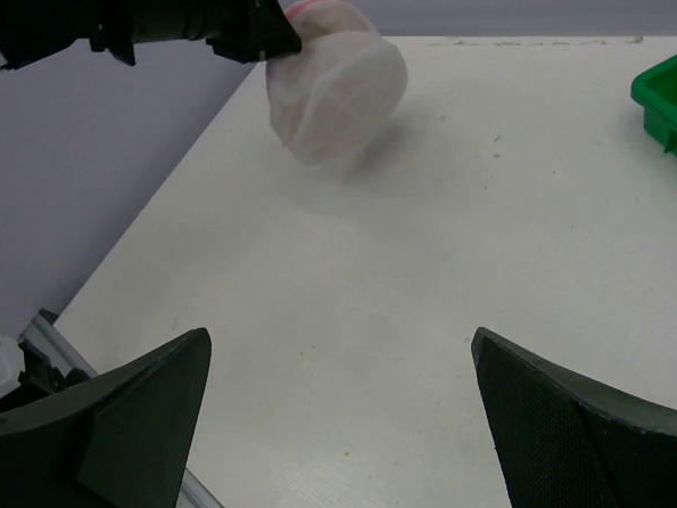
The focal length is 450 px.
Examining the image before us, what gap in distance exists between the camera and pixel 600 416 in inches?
2.85

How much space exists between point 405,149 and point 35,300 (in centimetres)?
66.8

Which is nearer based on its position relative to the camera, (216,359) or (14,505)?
(14,505)

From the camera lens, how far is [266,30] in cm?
44.1

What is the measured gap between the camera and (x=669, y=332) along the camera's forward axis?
1.187ft

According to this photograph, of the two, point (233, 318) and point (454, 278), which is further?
point (233, 318)

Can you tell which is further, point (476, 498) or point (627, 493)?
point (476, 498)

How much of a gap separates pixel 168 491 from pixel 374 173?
0.527 m

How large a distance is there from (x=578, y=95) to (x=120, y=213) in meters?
0.757

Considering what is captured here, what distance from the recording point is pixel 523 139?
0.524 meters

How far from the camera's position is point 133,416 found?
0.304 feet

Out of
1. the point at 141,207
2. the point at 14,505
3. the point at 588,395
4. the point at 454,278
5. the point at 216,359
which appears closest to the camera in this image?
the point at 14,505

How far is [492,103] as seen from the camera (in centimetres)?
57.5

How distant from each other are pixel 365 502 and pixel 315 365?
0.490ft

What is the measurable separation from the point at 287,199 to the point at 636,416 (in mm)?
604

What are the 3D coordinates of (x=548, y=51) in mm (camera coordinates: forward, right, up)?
(577, 271, 260)

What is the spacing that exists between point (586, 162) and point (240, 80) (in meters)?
0.703

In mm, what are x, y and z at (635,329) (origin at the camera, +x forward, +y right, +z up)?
(373, 253, -64)

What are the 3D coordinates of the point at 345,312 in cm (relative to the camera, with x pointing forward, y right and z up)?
(51.1, 0.8, -6.7)

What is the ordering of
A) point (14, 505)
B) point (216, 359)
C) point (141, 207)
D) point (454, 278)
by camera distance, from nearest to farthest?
point (14, 505) → point (454, 278) → point (216, 359) → point (141, 207)

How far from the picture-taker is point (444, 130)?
23.15 inches

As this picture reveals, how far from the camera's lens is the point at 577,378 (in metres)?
0.093

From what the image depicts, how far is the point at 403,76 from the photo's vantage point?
1.722ft
